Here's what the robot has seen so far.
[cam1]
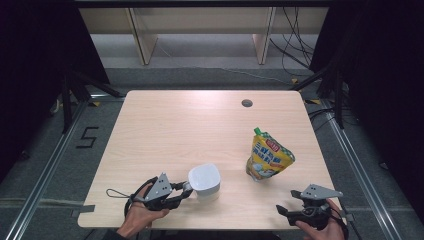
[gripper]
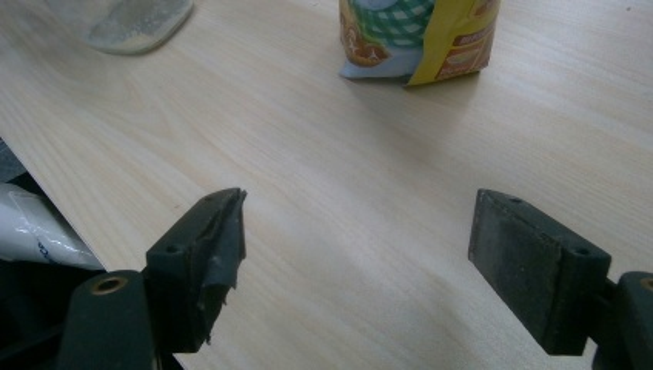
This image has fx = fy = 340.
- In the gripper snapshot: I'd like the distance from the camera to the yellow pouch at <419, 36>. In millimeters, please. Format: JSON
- {"answer_mm": 144}
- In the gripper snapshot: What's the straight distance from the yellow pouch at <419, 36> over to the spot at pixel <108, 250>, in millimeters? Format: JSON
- {"answer_mm": 172}
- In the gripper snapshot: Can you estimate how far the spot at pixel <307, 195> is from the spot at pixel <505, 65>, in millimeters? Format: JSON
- {"answer_mm": 131}
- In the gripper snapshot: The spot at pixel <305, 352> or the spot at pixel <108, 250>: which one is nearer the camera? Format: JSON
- {"answer": "spot at pixel <305, 352>"}
